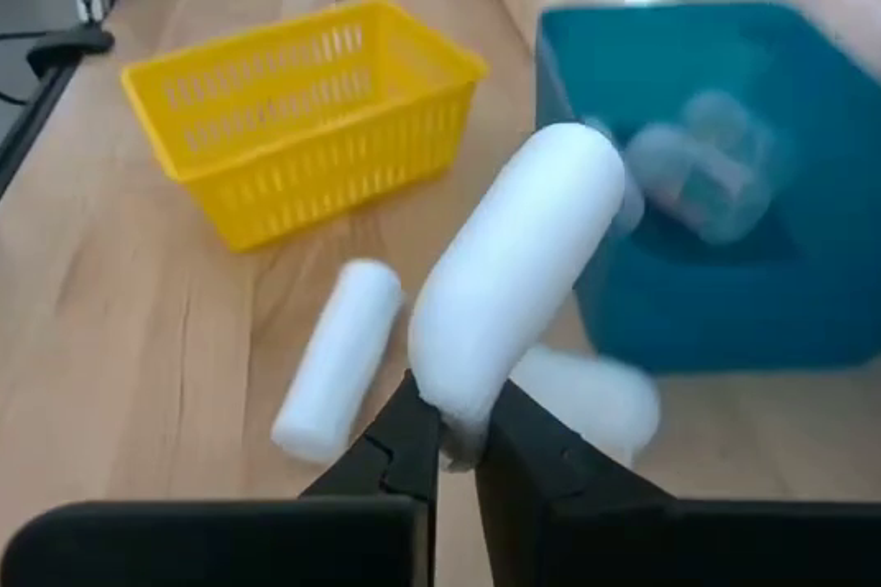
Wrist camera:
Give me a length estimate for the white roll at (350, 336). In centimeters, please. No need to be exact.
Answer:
8cm
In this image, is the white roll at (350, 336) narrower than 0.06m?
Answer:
yes
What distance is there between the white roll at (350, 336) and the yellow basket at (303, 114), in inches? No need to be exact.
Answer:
7in
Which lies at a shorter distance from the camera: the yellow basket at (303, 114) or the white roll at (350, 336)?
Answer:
the white roll
